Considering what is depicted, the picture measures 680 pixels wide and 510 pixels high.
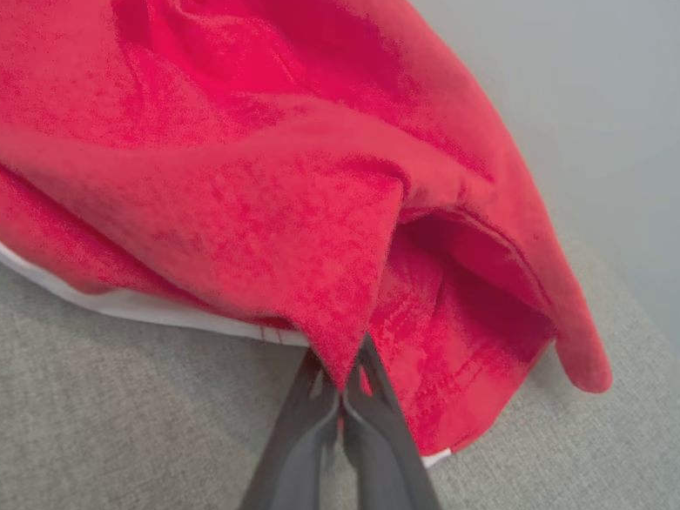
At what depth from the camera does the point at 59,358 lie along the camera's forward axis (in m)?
0.117

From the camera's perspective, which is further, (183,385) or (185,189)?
(183,385)

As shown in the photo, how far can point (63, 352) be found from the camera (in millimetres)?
118

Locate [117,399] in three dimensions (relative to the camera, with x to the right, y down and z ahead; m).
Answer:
(-0.062, 0.040, 0.116)

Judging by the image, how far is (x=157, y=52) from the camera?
0.491 ft

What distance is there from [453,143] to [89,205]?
0.346ft

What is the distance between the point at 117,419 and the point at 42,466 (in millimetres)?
19

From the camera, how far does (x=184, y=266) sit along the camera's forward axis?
97mm

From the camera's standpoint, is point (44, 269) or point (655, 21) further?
point (655, 21)

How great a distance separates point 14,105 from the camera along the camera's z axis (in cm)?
11.6

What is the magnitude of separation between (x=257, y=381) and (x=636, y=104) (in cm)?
46.5

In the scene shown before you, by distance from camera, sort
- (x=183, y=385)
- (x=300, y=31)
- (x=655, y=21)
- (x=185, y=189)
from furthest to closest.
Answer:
(x=655, y=21)
(x=300, y=31)
(x=183, y=385)
(x=185, y=189)

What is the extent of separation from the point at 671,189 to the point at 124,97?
0.479m

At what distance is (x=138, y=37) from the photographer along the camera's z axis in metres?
0.147

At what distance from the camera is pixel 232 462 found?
0.389 feet

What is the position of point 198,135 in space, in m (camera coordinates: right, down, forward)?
(-0.045, -0.038, 0.136)

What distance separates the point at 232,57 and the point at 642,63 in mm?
428

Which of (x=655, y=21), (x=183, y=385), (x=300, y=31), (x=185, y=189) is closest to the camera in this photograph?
(x=185, y=189)

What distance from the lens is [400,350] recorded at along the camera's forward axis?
0.445 feet

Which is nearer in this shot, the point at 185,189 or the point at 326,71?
the point at 185,189

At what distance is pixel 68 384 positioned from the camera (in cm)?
11.4

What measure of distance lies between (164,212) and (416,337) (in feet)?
0.280

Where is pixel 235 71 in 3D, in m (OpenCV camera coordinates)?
(-0.038, -0.066, 0.154)
